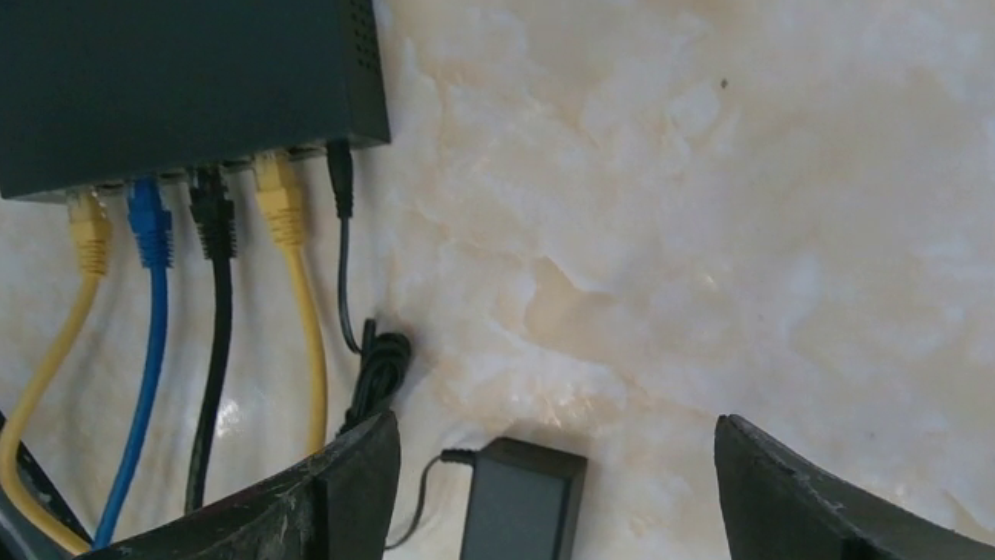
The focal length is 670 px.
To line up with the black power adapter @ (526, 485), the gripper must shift left.
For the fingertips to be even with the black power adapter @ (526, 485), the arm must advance 2.1 centimetres.
